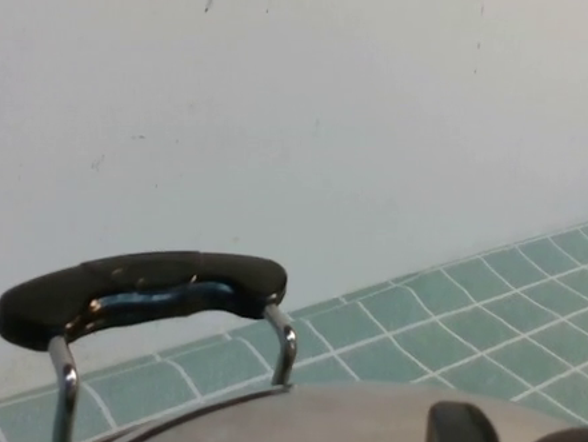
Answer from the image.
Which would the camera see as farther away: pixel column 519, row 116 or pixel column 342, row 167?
pixel column 519, row 116
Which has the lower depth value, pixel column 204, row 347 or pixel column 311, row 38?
pixel column 311, row 38
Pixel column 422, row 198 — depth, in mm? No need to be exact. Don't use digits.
five hundred thirty-one millimetres
